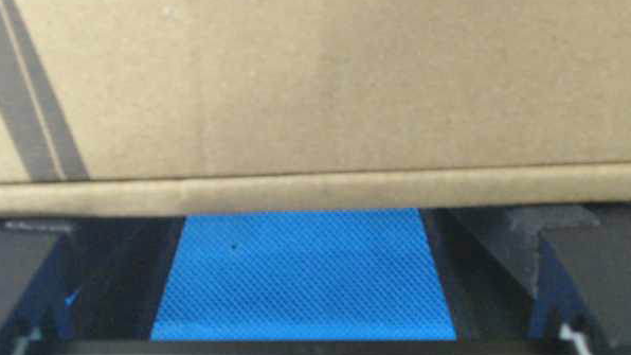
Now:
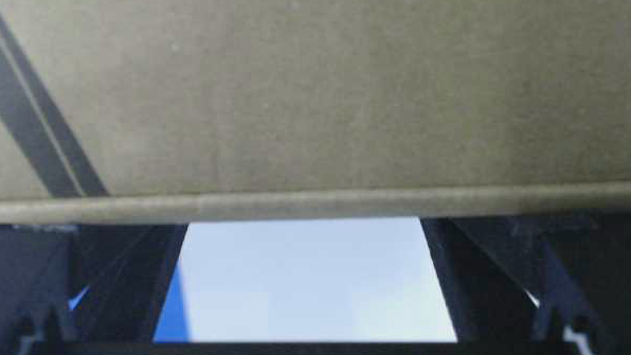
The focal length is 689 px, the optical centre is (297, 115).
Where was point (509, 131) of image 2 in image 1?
moved
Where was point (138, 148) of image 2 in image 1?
moved
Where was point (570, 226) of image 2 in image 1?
on the gripper
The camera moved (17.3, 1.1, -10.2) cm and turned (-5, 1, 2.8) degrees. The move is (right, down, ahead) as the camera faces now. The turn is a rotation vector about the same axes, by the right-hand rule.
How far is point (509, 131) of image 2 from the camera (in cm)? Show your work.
In image 1: it moved, so can't triangulate
Estimated depth ≈ 9.1 cm
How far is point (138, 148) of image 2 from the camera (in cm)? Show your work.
In image 1: it moved, so can't triangulate
Estimated depth ≈ 9.3 cm
